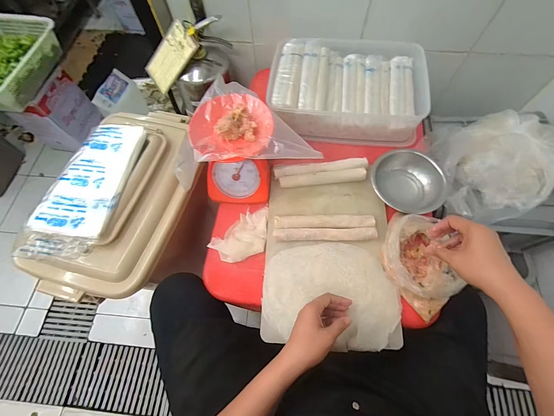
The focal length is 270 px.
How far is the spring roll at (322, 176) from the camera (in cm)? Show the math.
Endpoints: (279, 183), (367, 173)
Actual size ≈ 20.4 cm
Apparent size = √((367 - 279)² + (183 - 173)²) = 89 px
Depth = focal length · actual size / apparent size = 270 · 20.4 / 89 = 61.9 cm
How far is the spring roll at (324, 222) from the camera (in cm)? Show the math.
Endpoints: (273, 222), (375, 220)
Actual size ≈ 22.1 cm
Apparent size = √((375 - 273)² + (222 - 220)²) = 102 px
Depth = focal length · actual size / apparent size = 270 · 22.1 / 102 = 58.5 cm
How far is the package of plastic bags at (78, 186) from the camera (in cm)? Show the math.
Endpoints: (130, 125), (42, 257)
Actual size ≈ 33.9 cm
Apparent size = √((130 - 42)² + (257 - 125)²) = 159 px
Depth = focal length · actual size / apparent size = 270 · 33.9 / 159 = 57.6 cm
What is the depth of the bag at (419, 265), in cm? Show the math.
Endpoints: (396, 214), (439, 311)
Actual size ≈ 20.1 cm
Apparent size = √((439 - 396)² + (311 - 214)²) = 106 px
Depth = focal length · actual size / apparent size = 270 · 20.1 / 106 = 51.2 cm
